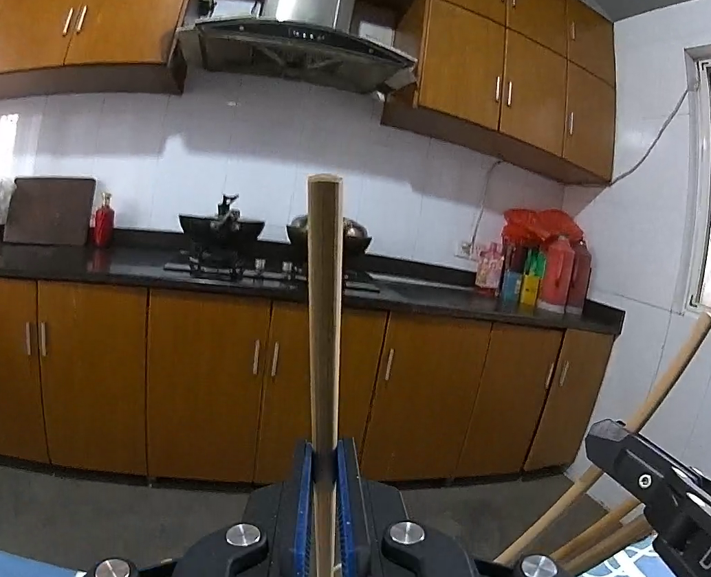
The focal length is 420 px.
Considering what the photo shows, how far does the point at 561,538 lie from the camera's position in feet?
4.347

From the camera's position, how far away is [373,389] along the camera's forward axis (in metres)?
1.431

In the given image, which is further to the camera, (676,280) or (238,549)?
(676,280)

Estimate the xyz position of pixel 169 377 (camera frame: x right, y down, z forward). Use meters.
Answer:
(-0.585, 0.271, 1.226)

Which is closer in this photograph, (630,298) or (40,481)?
(40,481)

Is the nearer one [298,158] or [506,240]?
[298,158]

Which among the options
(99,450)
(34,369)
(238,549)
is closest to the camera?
(238,549)

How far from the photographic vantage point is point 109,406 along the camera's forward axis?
1.179 meters

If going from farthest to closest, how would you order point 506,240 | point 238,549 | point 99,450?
point 506,240, point 99,450, point 238,549

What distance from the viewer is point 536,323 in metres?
1.581

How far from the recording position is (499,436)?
1637mm

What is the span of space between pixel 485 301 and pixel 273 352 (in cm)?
95.7

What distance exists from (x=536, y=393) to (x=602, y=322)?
1.717 ft

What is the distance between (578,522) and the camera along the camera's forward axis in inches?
56.66

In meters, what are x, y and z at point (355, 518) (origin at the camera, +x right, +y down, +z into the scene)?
(0.001, 0.047, 0.078)

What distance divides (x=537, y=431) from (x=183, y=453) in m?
1.466

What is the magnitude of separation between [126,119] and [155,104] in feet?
0.470

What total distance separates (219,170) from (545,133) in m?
1.440

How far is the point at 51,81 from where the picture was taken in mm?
1241

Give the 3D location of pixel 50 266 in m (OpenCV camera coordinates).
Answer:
(-0.970, -0.105, 1.110)

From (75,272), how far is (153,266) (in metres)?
0.274

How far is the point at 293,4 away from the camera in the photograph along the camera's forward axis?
138.0 centimetres

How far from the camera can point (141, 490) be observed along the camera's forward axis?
1.247 meters
